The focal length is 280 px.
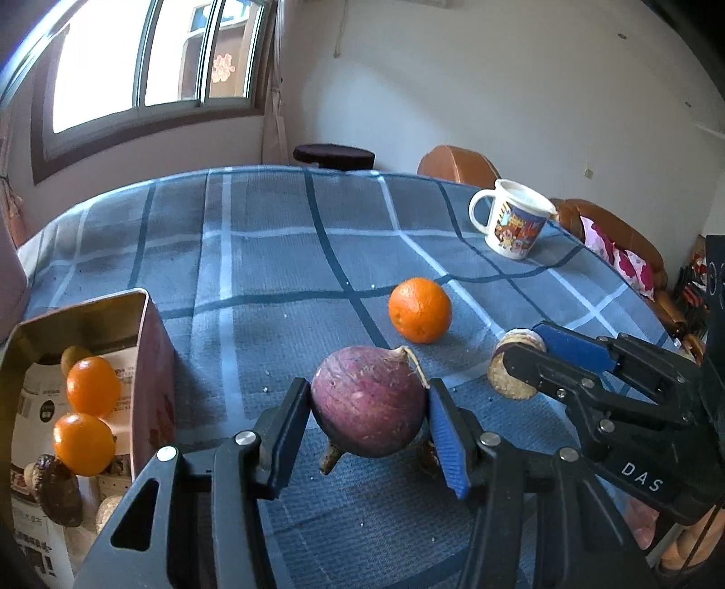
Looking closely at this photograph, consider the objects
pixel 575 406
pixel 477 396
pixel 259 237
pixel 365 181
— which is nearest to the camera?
pixel 575 406

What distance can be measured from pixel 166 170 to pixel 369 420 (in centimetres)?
159.1

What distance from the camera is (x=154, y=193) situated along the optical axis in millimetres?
245

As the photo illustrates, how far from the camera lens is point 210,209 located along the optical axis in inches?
10.53

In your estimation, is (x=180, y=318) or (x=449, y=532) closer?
(x=449, y=532)

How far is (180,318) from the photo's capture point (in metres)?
0.181

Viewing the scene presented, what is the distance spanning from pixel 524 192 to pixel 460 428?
0.412m

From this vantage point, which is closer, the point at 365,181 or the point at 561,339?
the point at 561,339

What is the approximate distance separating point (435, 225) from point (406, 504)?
34.8 cm

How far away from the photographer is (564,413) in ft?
0.533

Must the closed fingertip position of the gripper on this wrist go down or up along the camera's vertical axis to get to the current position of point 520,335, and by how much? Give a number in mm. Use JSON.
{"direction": "up", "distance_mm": 21}

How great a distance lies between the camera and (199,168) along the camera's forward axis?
50.88 inches

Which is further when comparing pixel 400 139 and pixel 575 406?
pixel 400 139

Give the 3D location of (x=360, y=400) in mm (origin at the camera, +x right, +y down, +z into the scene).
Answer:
(-2, 31, 96)

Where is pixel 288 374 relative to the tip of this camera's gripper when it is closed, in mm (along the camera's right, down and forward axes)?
(-46, 4, 33)

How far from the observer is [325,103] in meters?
1.897

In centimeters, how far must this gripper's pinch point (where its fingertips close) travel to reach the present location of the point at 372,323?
8.7

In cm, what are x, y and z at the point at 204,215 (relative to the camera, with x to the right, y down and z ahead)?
(-18.1, -10.9, 26.3)

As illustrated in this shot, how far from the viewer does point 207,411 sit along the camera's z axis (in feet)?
0.434

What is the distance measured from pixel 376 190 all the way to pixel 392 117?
2176mm

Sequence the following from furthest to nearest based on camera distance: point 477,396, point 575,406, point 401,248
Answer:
point 401,248 > point 477,396 > point 575,406

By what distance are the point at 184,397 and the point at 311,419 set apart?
78 millimetres

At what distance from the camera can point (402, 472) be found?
12.8 centimetres

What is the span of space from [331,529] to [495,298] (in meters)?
0.258

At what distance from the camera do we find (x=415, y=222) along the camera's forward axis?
0.362 metres

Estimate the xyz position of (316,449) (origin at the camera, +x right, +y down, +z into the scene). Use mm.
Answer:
(-25, 71, 131)

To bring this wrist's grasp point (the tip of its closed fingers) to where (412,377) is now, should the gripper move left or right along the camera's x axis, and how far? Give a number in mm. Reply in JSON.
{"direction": "right", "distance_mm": 19}
